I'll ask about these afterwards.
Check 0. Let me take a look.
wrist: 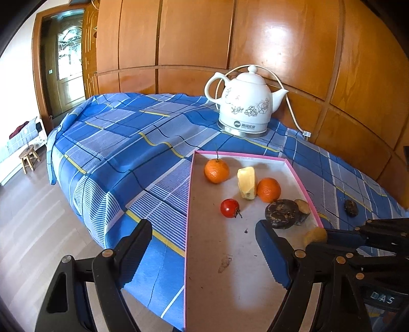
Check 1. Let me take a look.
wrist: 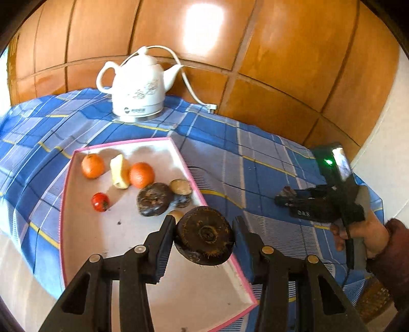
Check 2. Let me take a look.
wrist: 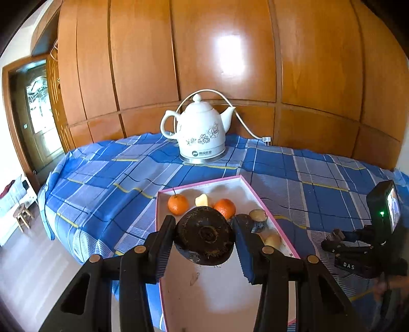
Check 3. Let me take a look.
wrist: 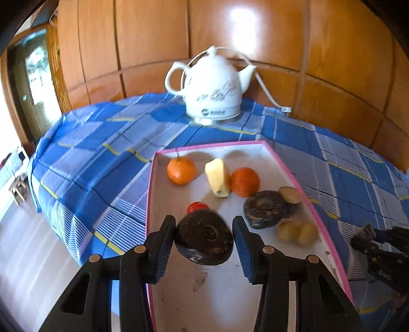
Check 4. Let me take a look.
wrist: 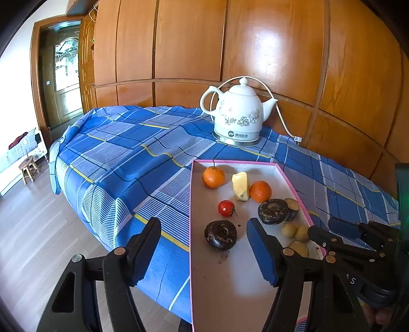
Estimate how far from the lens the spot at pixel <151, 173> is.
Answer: Close to 0.294 m.
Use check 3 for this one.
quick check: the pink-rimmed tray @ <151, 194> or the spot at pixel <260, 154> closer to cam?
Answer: It looks like the pink-rimmed tray @ <151, 194> is nearer.
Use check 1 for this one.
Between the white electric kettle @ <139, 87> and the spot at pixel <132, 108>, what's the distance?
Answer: The distance is about 0.057 m.
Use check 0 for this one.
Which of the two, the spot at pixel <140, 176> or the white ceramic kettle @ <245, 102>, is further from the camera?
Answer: The white ceramic kettle @ <245, 102> is farther.
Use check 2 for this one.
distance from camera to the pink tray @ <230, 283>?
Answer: It's 0.181 m away.
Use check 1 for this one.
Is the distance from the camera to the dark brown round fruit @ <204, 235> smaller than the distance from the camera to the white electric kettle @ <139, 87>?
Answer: Yep.
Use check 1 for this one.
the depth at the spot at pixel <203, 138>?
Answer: Its depth is about 0.369 m.
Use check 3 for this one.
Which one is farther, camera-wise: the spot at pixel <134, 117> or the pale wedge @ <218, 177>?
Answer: The spot at pixel <134, 117> is farther.
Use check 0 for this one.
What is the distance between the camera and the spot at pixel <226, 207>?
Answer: Depth: 0.200 m.
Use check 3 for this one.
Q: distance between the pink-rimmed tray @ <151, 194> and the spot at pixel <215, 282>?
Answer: Around 0.125 m.
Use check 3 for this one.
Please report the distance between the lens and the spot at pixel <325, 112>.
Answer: Roughly 0.382 m.
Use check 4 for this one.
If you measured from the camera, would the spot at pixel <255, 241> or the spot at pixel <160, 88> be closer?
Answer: Closer: the spot at pixel <255, 241>
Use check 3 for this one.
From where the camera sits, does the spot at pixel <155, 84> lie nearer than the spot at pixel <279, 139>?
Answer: Nope.
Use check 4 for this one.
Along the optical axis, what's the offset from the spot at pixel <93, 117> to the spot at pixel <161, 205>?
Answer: Looks like -0.345 m.
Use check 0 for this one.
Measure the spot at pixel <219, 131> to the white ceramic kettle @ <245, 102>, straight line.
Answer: About 0.108 m, straight-line.
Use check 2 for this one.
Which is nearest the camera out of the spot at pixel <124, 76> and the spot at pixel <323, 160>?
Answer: the spot at pixel <323, 160>
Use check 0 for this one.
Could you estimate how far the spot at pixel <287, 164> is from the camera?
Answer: Approximately 0.280 m.
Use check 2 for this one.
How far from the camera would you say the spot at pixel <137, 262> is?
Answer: 0.063 m, roughly.
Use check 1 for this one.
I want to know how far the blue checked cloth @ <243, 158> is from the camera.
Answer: About 0.360 m.
